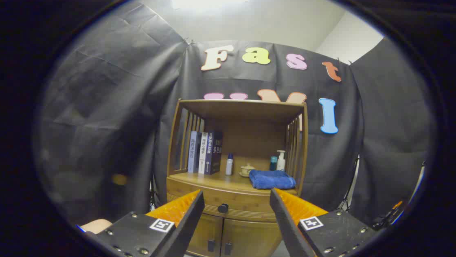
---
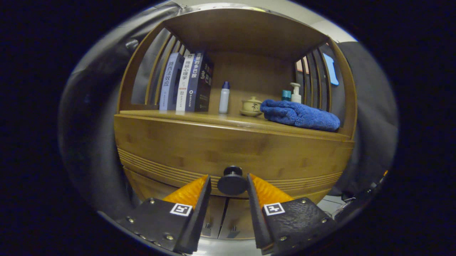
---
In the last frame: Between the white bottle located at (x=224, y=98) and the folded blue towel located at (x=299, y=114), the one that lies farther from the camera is the white bottle.
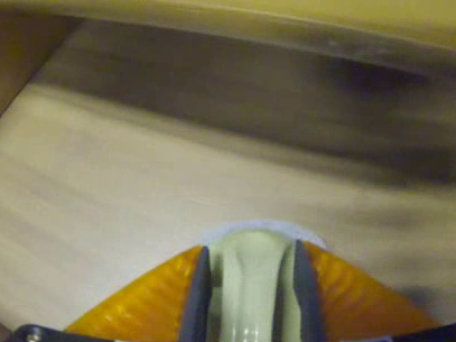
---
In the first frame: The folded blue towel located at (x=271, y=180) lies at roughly 45.6cm from the camera.
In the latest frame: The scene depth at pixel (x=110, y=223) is 22.8cm.
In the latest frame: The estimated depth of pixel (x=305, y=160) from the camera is 22.9cm.
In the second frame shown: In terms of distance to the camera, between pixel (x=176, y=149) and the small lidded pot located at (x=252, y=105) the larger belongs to the small lidded pot located at (x=252, y=105).
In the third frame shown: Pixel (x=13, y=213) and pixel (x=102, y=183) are 8.1cm apart.
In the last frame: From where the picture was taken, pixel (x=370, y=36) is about 9.6cm away.
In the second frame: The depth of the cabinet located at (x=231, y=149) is 16.0cm.
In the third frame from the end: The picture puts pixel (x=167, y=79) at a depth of 87.1cm.
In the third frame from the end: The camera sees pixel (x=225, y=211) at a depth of 39.4cm.
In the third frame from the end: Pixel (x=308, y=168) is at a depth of 75.8cm.
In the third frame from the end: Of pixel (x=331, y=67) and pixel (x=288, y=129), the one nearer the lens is pixel (x=288, y=129).
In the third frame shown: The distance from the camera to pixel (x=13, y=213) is 24.1cm.
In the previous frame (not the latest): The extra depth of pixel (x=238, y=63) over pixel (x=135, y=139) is 29.5cm.
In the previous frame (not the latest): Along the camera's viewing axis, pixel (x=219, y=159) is 16.3cm out.
